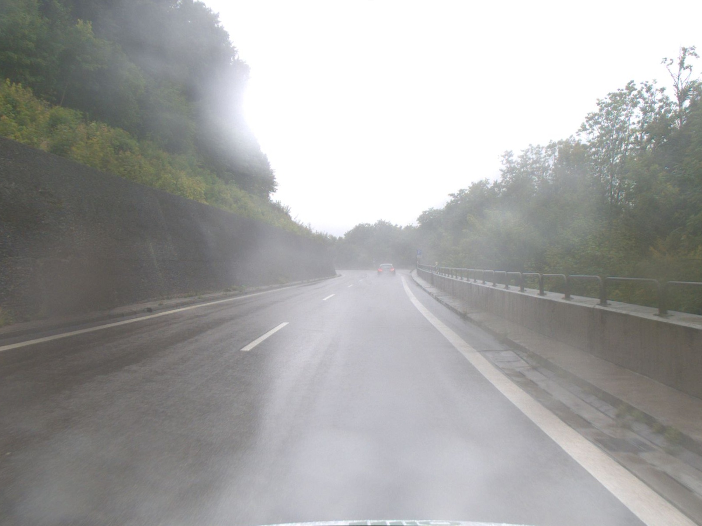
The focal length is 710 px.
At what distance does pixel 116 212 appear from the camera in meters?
24.8

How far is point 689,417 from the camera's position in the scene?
6.41 m

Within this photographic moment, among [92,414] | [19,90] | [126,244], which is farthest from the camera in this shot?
[19,90]

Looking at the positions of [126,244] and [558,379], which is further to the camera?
[126,244]

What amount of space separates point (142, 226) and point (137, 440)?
21803mm

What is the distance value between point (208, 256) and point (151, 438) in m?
29.3

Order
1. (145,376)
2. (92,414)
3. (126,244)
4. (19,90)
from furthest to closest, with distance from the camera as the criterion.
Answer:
(19,90)
(126,244)
(145,376)
(92,414)

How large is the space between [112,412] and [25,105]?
2920cm

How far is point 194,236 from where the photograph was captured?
3387 centimetres

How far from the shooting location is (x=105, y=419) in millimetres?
7065

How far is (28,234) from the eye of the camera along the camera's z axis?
17.5 m

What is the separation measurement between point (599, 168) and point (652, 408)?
202ft

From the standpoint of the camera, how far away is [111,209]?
24111 mm

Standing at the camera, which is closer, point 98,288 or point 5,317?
point 5,317

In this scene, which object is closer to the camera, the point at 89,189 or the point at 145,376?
the point at 145,376

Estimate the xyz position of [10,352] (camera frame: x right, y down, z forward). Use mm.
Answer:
(-5800, 1452, 12241)

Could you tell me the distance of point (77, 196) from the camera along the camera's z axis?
2151 centimetres

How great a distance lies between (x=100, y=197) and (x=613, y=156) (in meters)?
53.8

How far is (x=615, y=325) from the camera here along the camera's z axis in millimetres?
9556

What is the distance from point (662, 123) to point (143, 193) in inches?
1211

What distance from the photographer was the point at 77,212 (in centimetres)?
2115

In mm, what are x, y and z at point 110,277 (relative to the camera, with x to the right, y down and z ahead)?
(-7396, 421, 21991)

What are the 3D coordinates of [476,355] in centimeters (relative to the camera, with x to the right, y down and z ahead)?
(209, 147, 1176)
